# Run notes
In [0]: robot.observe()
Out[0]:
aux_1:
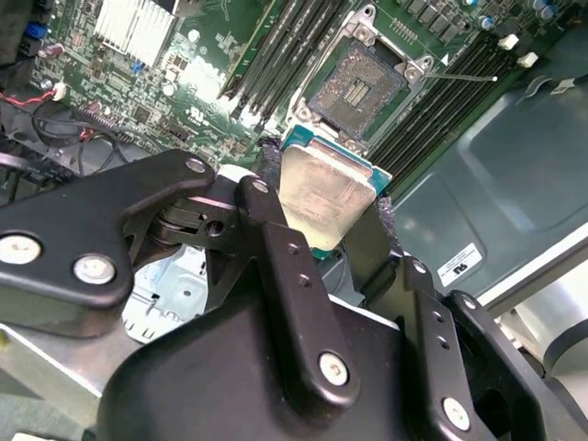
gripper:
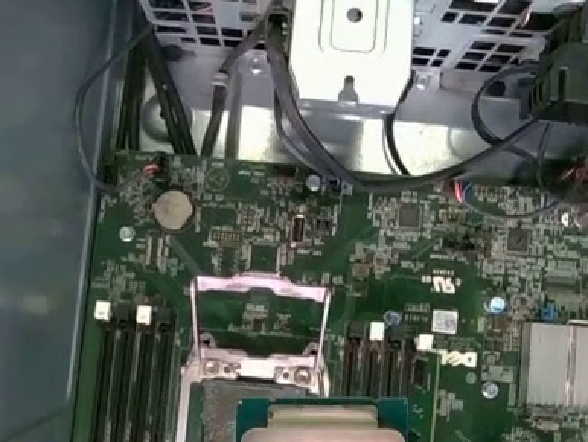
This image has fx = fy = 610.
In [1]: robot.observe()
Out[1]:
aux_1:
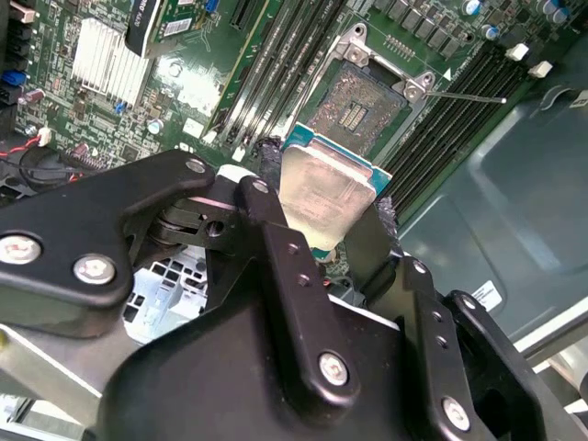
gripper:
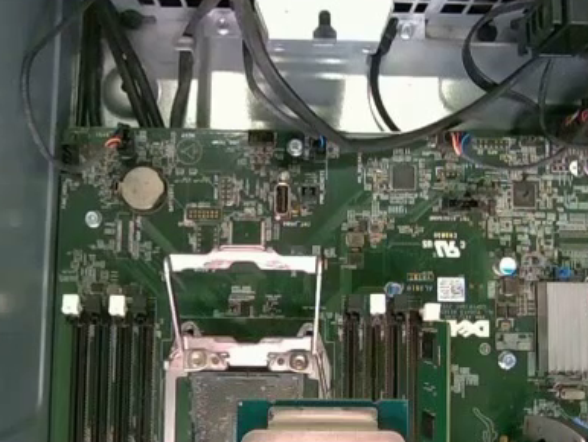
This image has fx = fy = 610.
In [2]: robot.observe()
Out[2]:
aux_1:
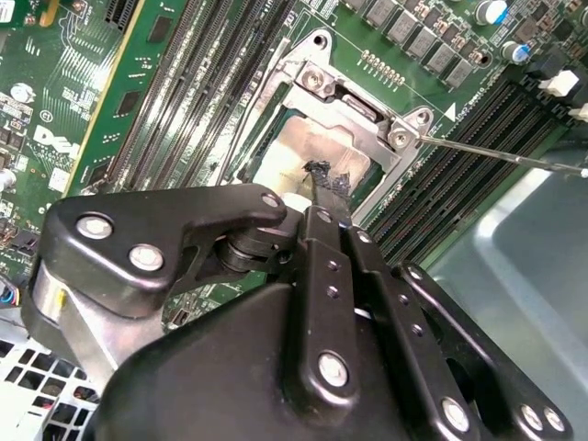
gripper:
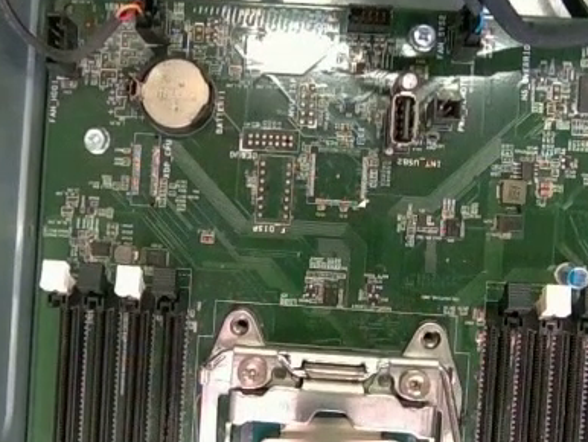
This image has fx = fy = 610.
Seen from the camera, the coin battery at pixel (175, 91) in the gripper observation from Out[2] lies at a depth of 7 inches.
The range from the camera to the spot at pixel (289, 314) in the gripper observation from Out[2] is 7 inches.
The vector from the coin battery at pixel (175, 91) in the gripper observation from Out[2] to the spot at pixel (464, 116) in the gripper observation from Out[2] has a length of 3 inches.
